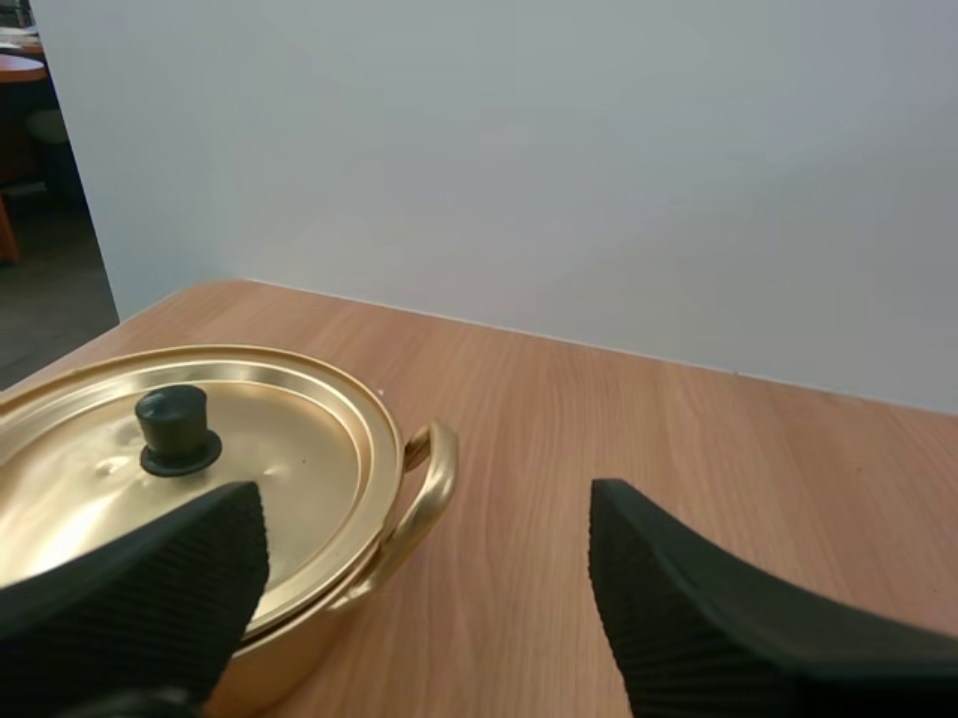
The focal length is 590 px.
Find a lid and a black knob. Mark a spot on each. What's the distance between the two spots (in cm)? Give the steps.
Lid: pixel (297, 427), depth ≈ 24.5 cm
Black knob: pixel (181, 448), depth ≈ 21.3 cm
Difference in the image plane ≈ 3.3 cm
Depth difference = 24.5 - 21.3 = 3.2 cm
Distance = √(difference in the image plane² + depth difference²) = √(3.3² + 3.2²) = 4.6 cm
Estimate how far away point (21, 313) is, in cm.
186.3
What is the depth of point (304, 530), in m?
0.20
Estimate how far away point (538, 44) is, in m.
0.39
